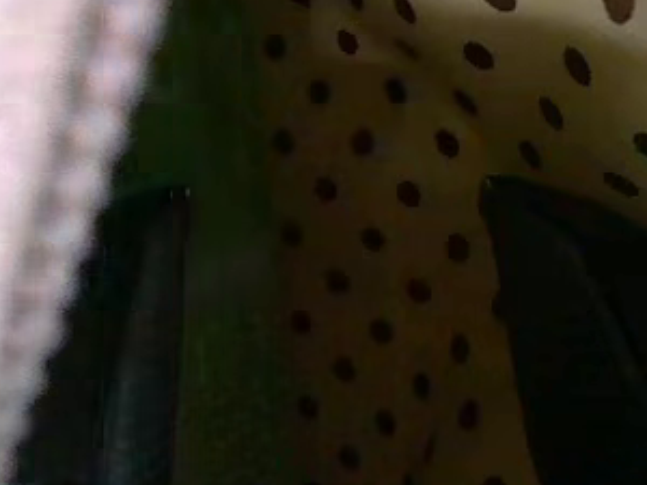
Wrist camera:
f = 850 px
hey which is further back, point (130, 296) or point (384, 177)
I think point (384, 177).

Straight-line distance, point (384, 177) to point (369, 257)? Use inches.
0.5 in

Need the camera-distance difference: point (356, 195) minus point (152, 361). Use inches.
It's 1.9 in deeper.

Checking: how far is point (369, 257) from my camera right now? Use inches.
Roughly 4.9 in.

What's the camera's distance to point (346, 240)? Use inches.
Its depth is about 5.0 in.

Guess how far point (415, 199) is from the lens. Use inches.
About 4.6 in.

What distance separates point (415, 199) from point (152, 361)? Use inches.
It's about 2.1 in.

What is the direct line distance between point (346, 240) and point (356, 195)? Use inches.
About 0.3 in.

